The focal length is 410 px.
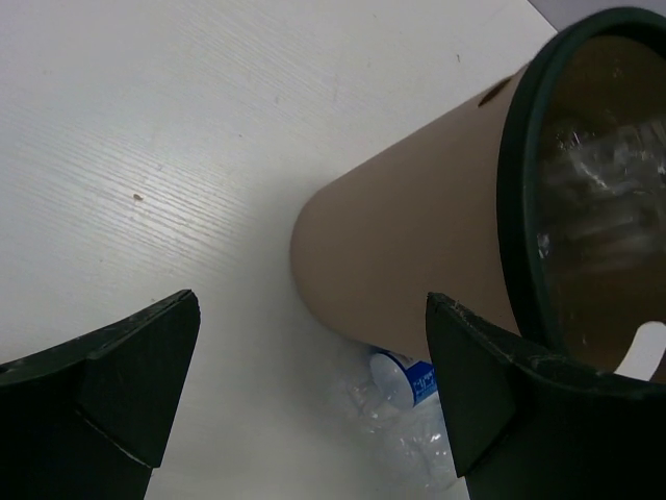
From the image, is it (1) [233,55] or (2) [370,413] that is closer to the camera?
(1) [233,55]

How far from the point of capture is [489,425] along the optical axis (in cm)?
9.1

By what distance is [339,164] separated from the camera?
0.400 m

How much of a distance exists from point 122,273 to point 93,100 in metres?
0.131

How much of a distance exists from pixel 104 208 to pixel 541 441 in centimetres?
31.3

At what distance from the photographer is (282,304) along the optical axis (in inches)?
14.22

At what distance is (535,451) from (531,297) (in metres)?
0.084

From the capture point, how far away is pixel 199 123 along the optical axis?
0.338m

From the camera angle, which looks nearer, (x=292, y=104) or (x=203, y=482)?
(x=203, y=482)

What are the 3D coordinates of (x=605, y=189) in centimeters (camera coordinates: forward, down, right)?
(25.0, -4.0, 17.3)

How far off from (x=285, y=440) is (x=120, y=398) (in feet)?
0.951

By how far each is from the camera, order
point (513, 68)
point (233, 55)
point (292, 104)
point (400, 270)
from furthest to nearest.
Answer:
point (513, 68)
point (292, 104)
point (233, 55)
point (400, 270)

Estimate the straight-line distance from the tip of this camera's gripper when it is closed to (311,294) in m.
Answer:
0.194

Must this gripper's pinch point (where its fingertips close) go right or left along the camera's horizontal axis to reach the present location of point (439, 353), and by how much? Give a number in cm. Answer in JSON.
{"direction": "right", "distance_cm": 4.2}

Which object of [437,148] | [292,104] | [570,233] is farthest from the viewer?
[292,104]

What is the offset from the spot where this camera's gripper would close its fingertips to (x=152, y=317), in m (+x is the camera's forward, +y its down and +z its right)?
(-0.037, 0.001, -0.042)

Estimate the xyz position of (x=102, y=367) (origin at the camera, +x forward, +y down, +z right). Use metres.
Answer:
(0.086, 0.024, -0.047)

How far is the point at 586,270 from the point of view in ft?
0.889

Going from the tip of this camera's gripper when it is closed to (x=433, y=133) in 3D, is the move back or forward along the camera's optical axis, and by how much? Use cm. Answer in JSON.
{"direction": "forward", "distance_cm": 6.3}

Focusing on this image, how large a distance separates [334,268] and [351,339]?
88 millimetres

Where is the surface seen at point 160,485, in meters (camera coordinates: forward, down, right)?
(0.304, 0.174, -0.124)

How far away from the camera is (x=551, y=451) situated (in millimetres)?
66

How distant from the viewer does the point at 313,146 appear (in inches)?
15.28

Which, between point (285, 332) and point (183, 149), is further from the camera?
point (285, 332)

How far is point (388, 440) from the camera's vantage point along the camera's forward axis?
40.4 centimetres

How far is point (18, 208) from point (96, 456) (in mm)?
261

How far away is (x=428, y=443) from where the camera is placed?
1.401 ft
